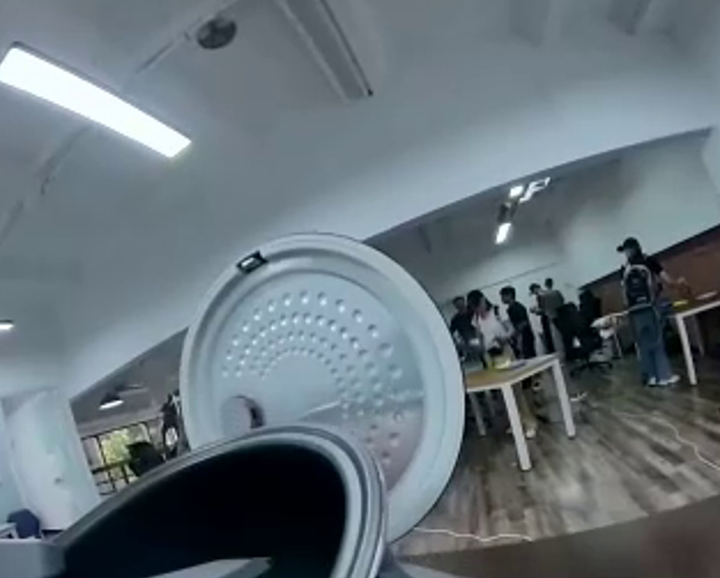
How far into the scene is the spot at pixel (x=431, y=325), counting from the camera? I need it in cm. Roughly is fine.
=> 23 cm.
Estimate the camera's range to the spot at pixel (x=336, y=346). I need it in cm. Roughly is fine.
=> 27 cm.
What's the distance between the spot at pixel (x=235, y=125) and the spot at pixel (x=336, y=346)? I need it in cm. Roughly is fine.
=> 339 cm.
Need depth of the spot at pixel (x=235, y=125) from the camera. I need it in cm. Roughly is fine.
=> 308 cm.
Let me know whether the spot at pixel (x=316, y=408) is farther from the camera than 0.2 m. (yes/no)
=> Yes.
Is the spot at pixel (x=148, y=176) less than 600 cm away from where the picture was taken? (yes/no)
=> Yes.
